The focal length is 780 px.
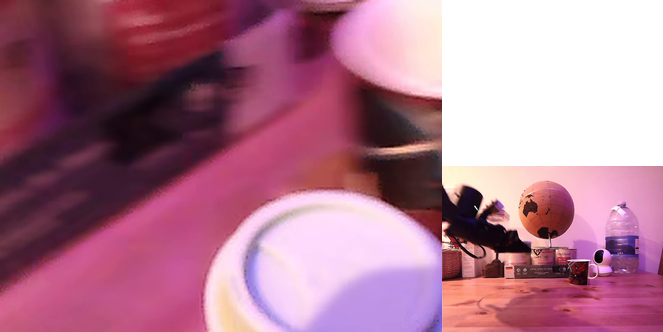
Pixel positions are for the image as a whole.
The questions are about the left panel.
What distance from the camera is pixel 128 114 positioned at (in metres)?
0.31

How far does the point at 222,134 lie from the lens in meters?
0.36

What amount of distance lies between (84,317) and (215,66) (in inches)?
4.61

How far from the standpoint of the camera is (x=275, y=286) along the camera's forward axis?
104 millimetres

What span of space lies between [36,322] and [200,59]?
12.2cm

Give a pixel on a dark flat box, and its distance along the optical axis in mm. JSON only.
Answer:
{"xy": [1, 228], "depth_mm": 292}

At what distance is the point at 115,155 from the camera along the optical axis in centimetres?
31.6

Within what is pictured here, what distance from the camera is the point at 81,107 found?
32.3cm

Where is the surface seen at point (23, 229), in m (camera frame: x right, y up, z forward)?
(-0.073, -0.024, 0.300)

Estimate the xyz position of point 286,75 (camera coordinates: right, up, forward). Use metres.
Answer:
(0.031, 0.044, 0.373)

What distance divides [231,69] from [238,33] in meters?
0.02

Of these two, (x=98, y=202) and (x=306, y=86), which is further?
(x=306, y=86)

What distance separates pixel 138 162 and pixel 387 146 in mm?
107

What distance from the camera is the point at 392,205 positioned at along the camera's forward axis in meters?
0.29

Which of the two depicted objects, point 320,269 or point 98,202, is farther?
point 98,202

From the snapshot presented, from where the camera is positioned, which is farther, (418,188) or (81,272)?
(81,272)

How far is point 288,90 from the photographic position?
37.9cm

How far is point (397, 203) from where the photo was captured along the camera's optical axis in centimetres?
29.1
